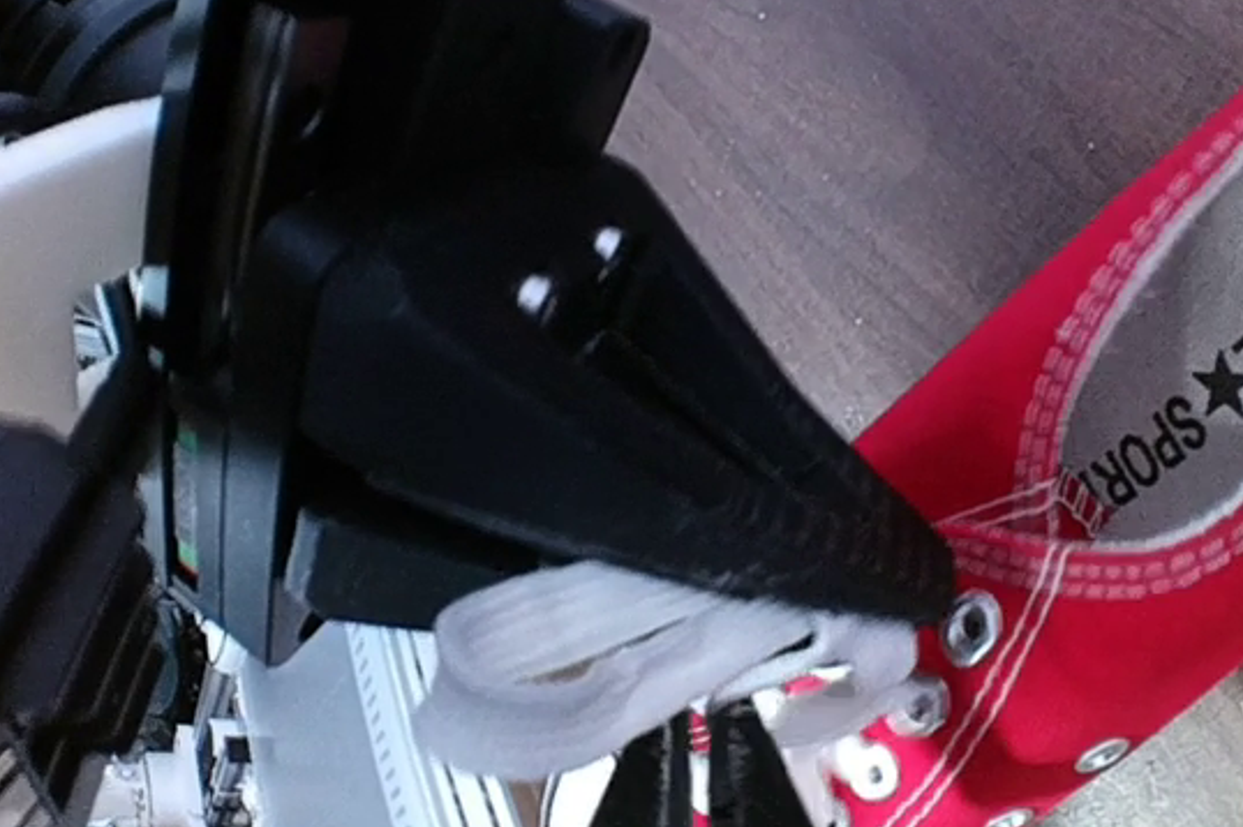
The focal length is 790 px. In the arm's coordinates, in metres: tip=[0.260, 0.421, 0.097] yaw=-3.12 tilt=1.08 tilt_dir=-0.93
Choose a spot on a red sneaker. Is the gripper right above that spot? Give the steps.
Red sneaker: at (1165, 444)
Where the gripper would land: (698, 722)
Error right in the image ≈ 0.048 m
Error up in the image ≈ 0.034 m
Image right, in the arm's axes = (cos(yaw), sin(yaw)) = (cos(-3.12), sin(-3.12)) = (-1.000, -0.022)
Image up, in the arm's axes = (-sin(yaw), cos(yaw)) = (0.022, -1.000)
Move = error right * image right + error up * image up = 0.048 * (-1.000, -0.022) + 0.034 * (0.022, -1.000) = (-0.047, -0.035) m
Target = tip + move = (0.260, 0.421) + (-0.047, -0.035) = (0.213, 0.386) m
Distance to move = sqrt((-0.047)^2 + (-0.035)^2) = 0.059 m
Lined up (within 0.02 m)? 0.059 >= 0.02, so no
